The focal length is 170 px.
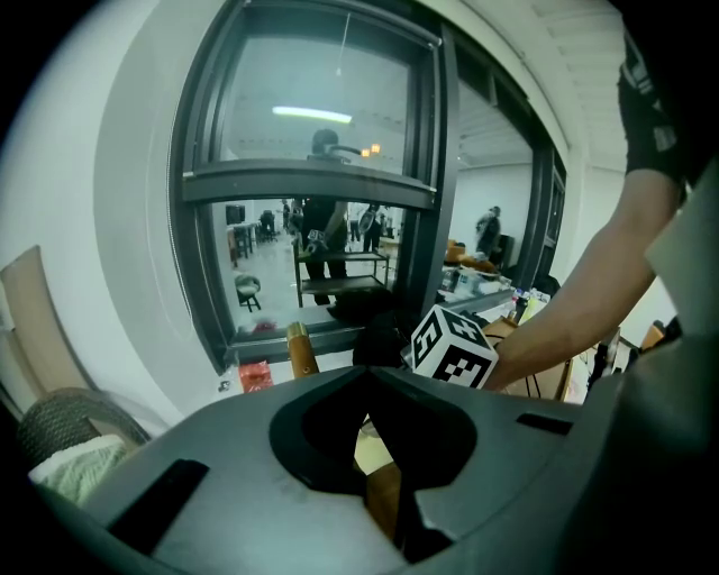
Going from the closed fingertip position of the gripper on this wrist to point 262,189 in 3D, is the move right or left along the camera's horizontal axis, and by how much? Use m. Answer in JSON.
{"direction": "left", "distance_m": 0.284}

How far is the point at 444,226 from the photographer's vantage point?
62.7 cm

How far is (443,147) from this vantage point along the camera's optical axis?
50.7cm

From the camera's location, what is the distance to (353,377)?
0.088 meters

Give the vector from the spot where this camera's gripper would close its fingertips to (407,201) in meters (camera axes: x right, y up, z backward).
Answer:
(0.157, 0.361, -0.465)

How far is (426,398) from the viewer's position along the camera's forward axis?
0.061 m

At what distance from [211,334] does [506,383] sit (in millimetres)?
782

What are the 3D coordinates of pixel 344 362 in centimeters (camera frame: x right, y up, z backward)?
(-7.3, -31.8, -66.1)

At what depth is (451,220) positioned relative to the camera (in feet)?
2.060

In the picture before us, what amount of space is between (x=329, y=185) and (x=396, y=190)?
9.16 inches

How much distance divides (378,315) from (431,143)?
748 millimetres

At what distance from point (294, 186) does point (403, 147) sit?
495mm

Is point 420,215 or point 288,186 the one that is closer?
point 288,186

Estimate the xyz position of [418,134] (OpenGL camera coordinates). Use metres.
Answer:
(0.232, 0.624, -0.542)

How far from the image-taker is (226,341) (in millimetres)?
585

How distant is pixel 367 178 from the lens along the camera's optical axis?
1.598 feet

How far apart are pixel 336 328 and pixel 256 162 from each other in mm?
729

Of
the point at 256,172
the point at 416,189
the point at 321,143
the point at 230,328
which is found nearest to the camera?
the point at 256,172

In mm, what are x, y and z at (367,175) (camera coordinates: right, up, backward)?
(18, 346, -481)

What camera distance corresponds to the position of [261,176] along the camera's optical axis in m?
0.377

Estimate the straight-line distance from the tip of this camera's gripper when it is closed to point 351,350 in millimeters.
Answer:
657

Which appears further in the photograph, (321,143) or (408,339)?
(408,339)

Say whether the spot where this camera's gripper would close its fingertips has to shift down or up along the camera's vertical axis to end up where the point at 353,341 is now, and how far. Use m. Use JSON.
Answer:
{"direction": "down", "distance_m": 0.200}

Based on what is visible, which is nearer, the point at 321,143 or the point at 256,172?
the point at 256,172

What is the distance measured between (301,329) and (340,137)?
63.7 centimetres

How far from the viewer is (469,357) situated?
5.14 inches

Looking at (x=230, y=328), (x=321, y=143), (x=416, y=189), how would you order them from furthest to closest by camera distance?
(x=230, y=328)
(x=416, y=189)
(x=321, y=143)
